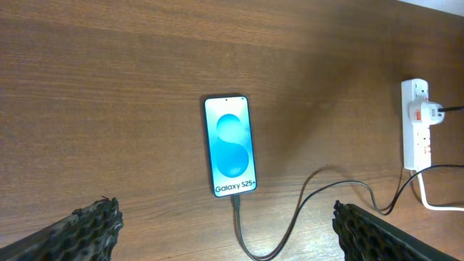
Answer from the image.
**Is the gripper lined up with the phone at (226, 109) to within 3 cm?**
No

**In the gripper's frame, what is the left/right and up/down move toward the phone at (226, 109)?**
Move 10 mm left and 64 mm down.

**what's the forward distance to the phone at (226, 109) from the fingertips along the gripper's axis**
About 286 mm, forward only.

